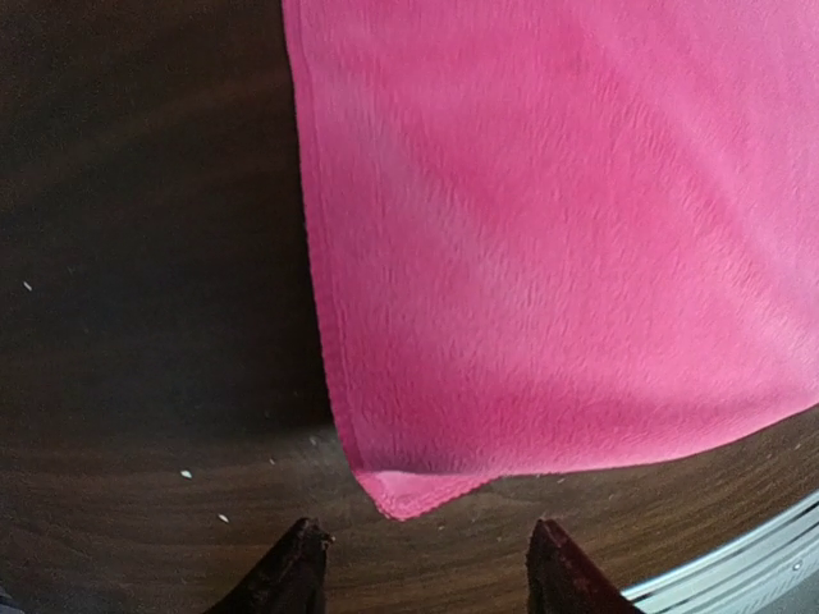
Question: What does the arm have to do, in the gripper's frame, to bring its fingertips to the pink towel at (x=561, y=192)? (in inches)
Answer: right: 1.5; up: 2.9; forward: 2.2

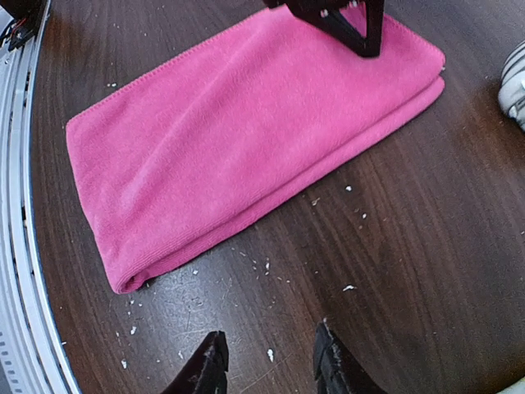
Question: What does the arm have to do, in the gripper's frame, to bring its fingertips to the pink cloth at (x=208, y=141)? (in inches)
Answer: left: 1.6; up: 1.8; forward: 4.8

